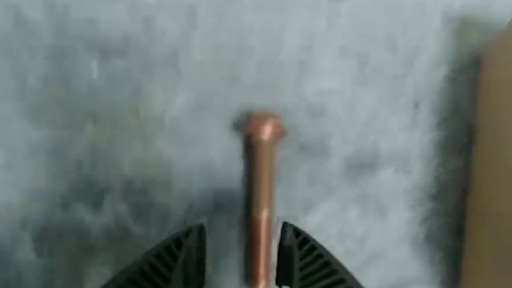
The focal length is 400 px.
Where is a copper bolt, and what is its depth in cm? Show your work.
Pixel: (258, 196)
Edges: (259, 111), (269, 287)
Apparent span = sqrt((269 - 259)**2 + (287 - 111)**2) = 176 px
Physical span ~ 7.2 cm
Distance from the camera = focal length * physical span / apparent span = 400 * 7.2 / 176 = 16.4 cm
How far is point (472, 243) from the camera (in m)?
0.162
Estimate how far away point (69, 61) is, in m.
0.180
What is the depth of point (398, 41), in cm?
22.0
